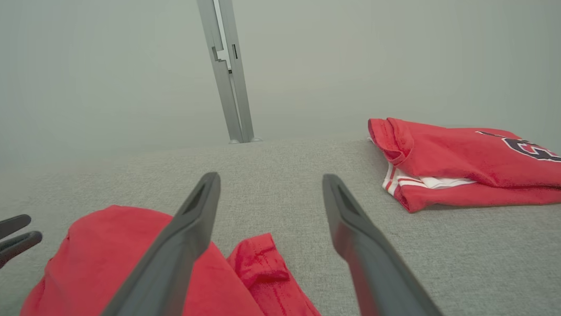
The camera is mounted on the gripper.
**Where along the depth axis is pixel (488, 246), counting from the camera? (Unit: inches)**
About 9.0 inches.

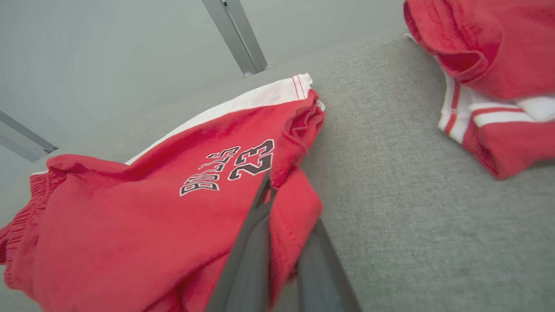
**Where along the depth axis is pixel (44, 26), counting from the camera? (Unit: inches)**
About 21.2 inches.

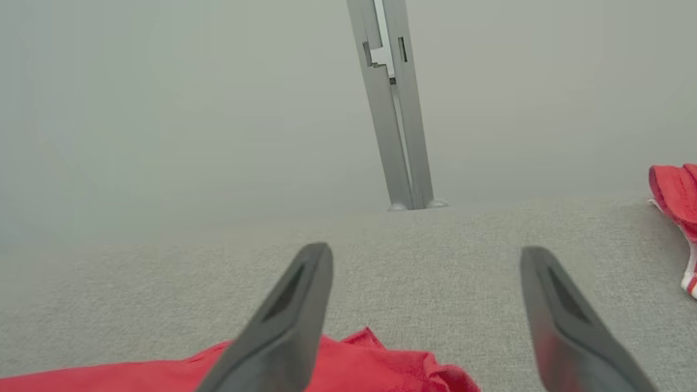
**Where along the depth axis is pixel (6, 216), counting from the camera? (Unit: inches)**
About 41.3 inches.

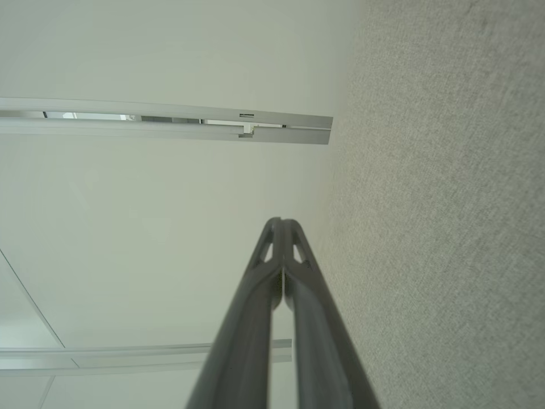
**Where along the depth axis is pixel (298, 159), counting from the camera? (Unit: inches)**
About 30.6 inches.

